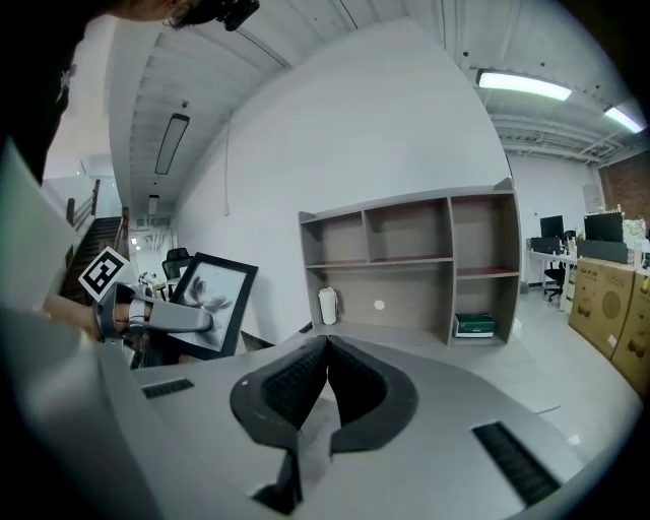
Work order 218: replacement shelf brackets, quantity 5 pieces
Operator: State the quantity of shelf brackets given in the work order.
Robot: The work order gives a quantity of 5 pieces.
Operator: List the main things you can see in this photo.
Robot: In view are a grey shelf unit, a framed picture, cardboard boxes, a staircase, monitors on a desk, ceiling lights and a dark gripper.
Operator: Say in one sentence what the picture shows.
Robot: The picture shows a gripper's view of a white-walled office-like room with a grey shelf unit against the wall.
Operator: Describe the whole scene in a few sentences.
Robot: A wide-angle camera looks past a dark gripper into a bright indoor space with white walls and a pale floor. A mostly empty grey shelf unit stands against the wall, with a black-framed picture to its left and cardboard boxes to its right. A staircase is visible in the left background, and a desk with monitors is in the right background.
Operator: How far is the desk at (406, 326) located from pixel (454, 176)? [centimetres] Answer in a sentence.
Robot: It's about 71.0 cm.
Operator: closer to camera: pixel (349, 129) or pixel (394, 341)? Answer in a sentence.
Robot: The nearer one is pixel (394, 341).
